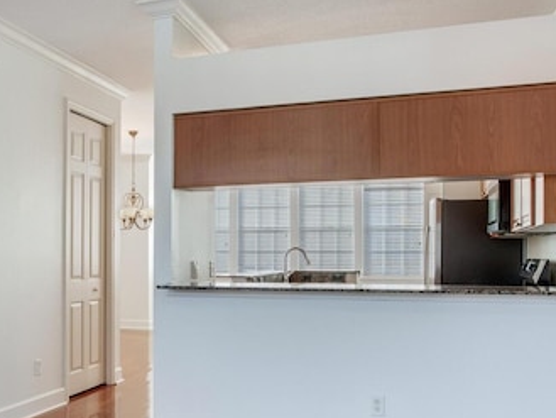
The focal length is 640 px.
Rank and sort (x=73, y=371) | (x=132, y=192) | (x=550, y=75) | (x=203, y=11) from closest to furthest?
(x=550, y=75) → (x=203, y=11) → (x=73, y=371) → (x=132, y=192)

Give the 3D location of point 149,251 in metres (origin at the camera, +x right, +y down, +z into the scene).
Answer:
(-2.10, 0.69, 10.27)

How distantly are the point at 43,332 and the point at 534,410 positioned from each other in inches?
134

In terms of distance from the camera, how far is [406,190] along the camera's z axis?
8423mm

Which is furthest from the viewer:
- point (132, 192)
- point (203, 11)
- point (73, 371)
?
point (132, 192)

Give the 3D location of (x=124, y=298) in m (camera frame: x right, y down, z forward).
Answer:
(-2.55, 1.48, 10.32)

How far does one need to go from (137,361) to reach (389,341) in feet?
14.1

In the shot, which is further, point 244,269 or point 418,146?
point 244,269

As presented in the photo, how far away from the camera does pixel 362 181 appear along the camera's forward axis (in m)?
3.94

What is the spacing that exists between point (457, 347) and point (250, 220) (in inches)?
217

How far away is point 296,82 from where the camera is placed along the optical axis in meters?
4.02

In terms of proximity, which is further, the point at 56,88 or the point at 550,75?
the point at 56,88

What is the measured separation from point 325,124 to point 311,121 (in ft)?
0.27

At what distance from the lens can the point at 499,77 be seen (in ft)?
12.3

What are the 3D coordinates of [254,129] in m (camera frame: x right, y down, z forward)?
(-0.16, -0.49, 4.05)

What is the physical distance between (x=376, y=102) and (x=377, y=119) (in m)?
0.10

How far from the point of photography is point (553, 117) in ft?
12.1

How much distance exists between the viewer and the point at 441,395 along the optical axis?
366 centimetres

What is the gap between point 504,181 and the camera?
4.92 metres

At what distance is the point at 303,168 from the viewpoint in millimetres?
3949

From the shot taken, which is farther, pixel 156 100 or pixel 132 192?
pixel 132 192

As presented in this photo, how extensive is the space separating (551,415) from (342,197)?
17.3ft

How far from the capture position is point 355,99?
3935 mm
